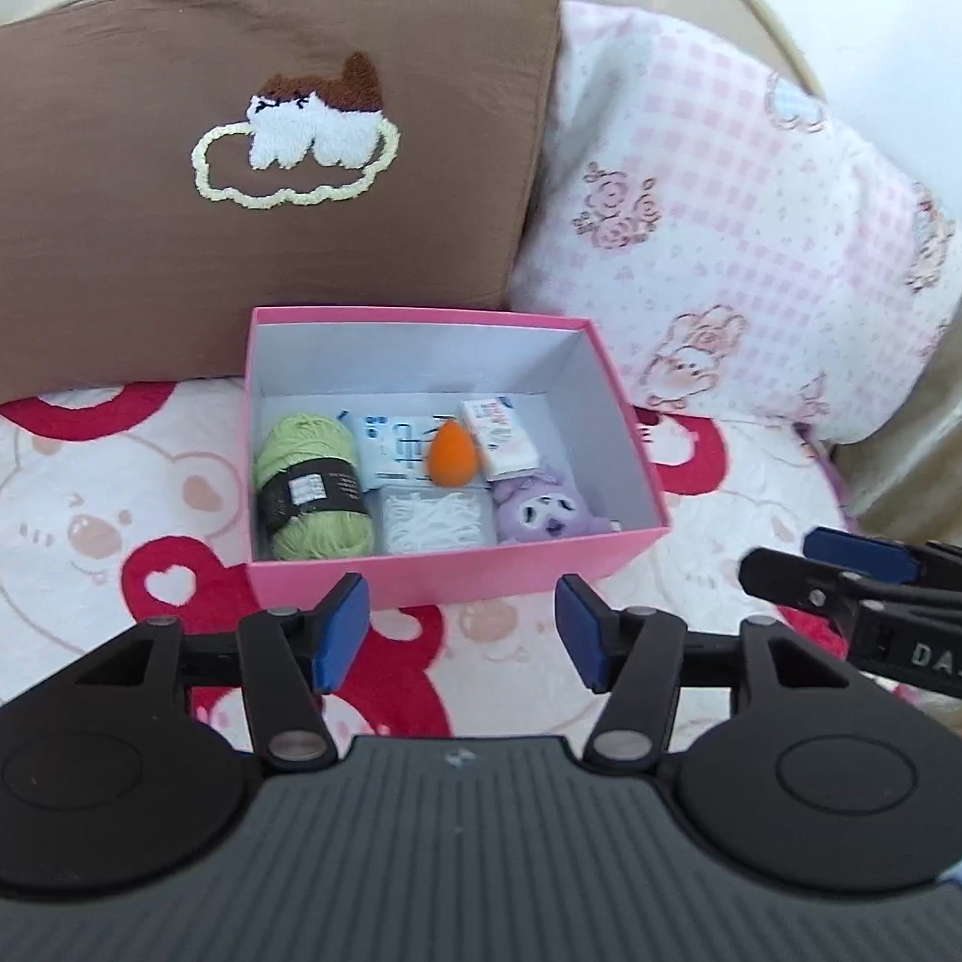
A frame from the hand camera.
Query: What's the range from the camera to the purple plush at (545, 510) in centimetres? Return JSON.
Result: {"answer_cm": 43.9}
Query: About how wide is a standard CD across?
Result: About 12 centimetres
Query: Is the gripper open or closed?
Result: It's open.
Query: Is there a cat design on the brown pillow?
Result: Yes, there is.
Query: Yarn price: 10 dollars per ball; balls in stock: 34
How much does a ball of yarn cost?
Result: A ball of yarn costs 10 dollars.
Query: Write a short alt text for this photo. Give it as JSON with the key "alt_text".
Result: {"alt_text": "A pink box of small items, including green yarn and a purple plush, on a bed in front of two pillows"}
